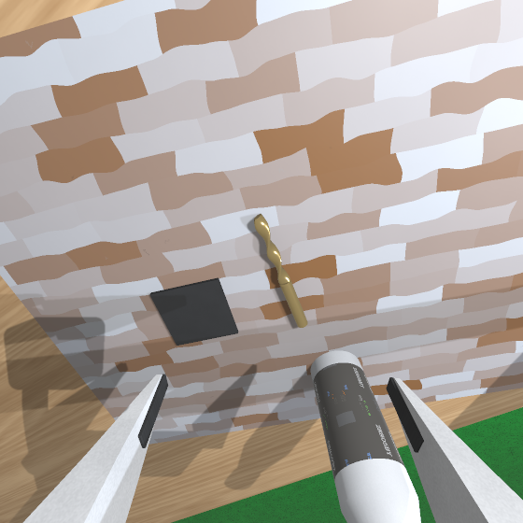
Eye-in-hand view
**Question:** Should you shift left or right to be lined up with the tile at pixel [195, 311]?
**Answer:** Left for the tile at pixel [195, 311].

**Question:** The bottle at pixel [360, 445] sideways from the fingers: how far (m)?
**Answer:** 0.062m to the right or so.

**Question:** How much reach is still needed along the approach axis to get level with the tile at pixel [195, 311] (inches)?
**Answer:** About 3.9in, forward only.

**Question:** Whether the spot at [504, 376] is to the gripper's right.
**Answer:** Yep.

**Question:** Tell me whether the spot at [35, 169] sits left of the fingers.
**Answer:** Yep.

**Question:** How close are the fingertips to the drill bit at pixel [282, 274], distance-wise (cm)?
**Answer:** Estimated at 9.7cm.

